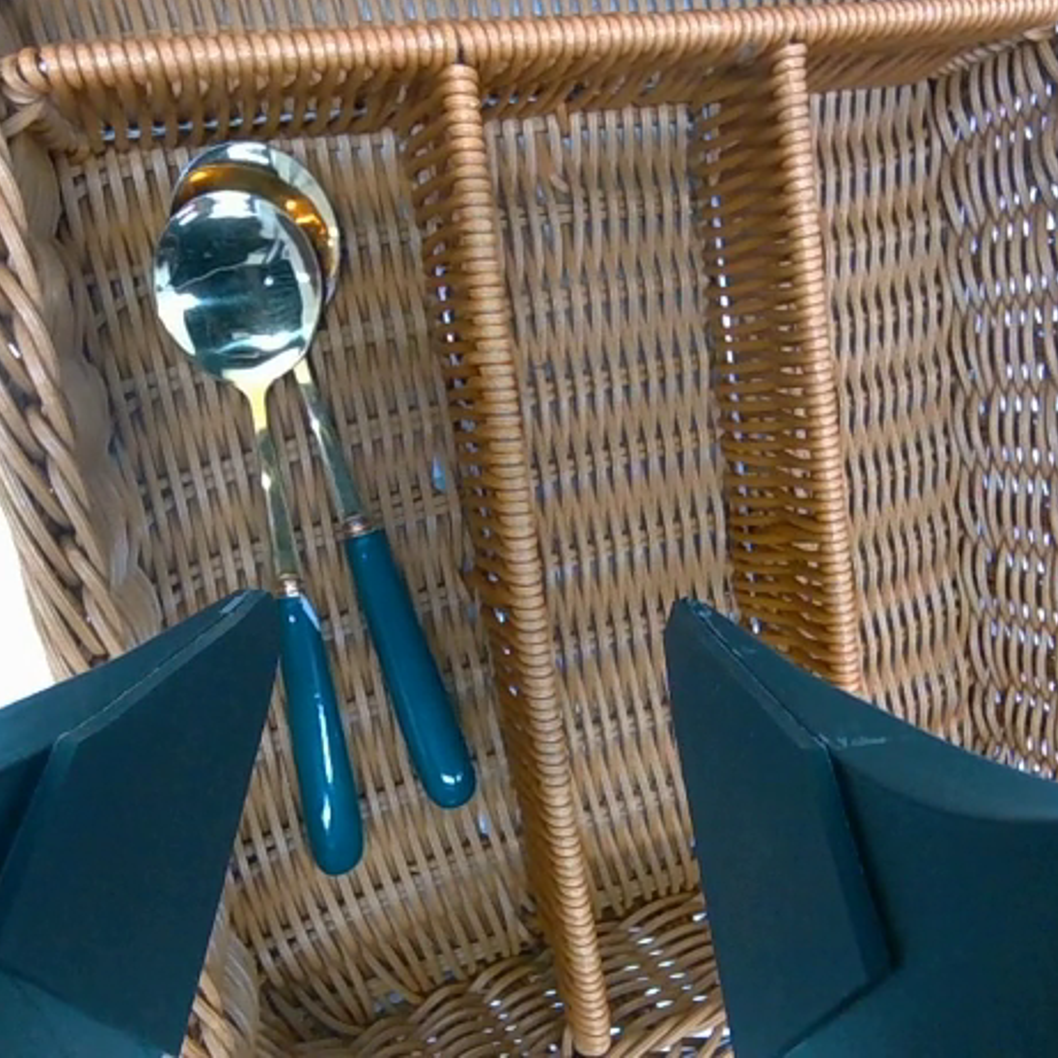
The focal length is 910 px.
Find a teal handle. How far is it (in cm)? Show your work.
Pixel: (411, 673)
Edge pixels: (360, 536), (457, 803)
Span in pixels = √((457 − 360)² + (803 − 536)²) = 284 px
Physical span ≈ 7.9 cm
Distance = focal length × physical span ÷ span in pixels = 910 × 7.9 ÷ 284 = 25.3 cm
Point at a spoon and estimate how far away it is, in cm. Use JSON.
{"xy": [237, 271], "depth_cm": 20.4}
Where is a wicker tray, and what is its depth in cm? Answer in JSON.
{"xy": [733, 306], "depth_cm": 25.9}
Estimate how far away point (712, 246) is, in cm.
26.1
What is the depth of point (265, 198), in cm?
20.5
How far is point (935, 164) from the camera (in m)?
0.286
